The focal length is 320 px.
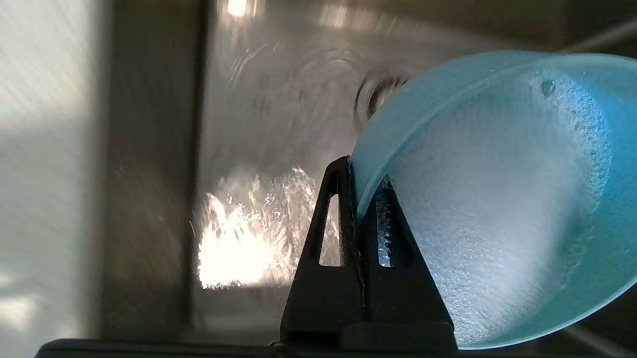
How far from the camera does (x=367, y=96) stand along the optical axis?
38.6cm

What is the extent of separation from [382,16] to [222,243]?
12.54 inches

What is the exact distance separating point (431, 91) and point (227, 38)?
0.314 metres

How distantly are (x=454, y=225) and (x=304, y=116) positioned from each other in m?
0.256

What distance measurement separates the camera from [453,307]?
0.443ft

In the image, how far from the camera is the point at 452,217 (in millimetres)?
146

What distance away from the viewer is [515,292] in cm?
13.5

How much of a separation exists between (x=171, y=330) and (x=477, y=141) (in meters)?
0.315

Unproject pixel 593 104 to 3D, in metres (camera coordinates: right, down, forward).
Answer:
(0.101, -0.029, 0.118)

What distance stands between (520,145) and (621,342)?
366 millimetres

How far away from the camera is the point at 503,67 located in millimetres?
85

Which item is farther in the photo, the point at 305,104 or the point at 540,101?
the point at 305,104

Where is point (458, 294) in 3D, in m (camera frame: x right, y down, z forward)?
(0.059, 0.048, 0.138)

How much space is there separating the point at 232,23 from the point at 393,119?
31.5 centimetres

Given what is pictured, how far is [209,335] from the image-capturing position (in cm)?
35.5

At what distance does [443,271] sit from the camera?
14.3cm

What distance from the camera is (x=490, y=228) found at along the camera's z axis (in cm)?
14.6

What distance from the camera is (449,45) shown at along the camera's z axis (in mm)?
401

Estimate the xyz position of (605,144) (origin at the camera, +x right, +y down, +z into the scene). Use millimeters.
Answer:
(111, -15, 124)

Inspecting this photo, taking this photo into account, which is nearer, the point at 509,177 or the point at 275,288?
the point at 509,177

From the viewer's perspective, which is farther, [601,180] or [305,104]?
[305,104]
